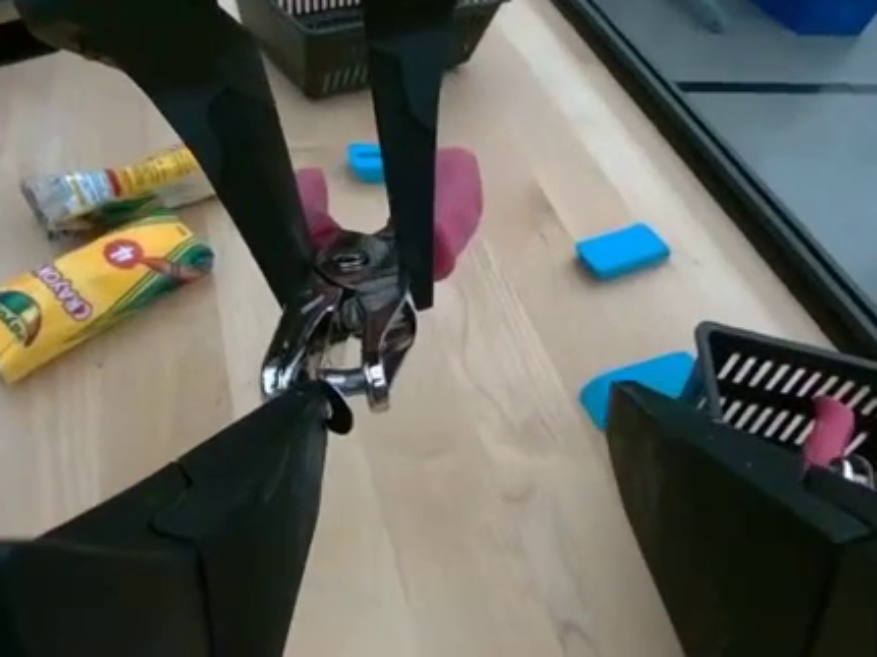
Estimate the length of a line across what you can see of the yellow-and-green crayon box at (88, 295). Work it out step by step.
Physical size ≈ 3.4 cm
Edge pixels: (65, 254), (107, 329)
Size in the image = sqrt((107 - 65)^2 + (329 - 254)^2) = 86 px
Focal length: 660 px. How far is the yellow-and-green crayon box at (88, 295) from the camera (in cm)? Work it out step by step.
Distance from the camera = focal length * physical size / size in the image = 660 * 3.4 / 86 = 26.1 cm
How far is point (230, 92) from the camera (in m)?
0.13
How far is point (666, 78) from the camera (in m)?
0.46
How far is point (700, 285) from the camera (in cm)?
35.1
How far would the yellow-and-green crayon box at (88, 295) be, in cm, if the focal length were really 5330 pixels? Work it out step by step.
Distance from the camera = focal length * physical size / size in the image = 5330 * 3.4 / 86 = 210.7 cm
